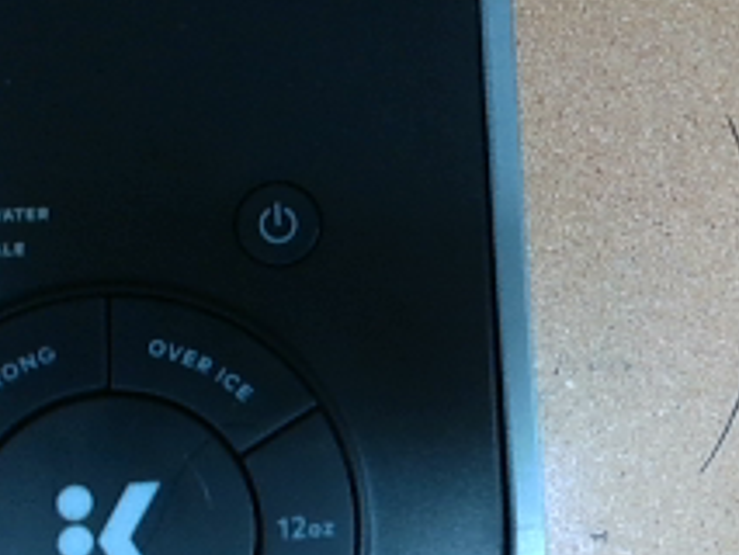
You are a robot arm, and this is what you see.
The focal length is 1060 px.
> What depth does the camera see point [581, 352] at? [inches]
roughly 18.1 inches
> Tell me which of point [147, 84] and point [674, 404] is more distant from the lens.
point [674, 404]
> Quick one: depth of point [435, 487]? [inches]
roughly 5.9 inches
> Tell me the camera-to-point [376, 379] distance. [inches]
roughly 5.9 inches
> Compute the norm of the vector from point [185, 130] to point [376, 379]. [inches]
roughly 1.8 inches
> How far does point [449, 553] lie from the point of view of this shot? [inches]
roughly 5.9 inches
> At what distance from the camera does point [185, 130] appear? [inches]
roughly 6.0 inches
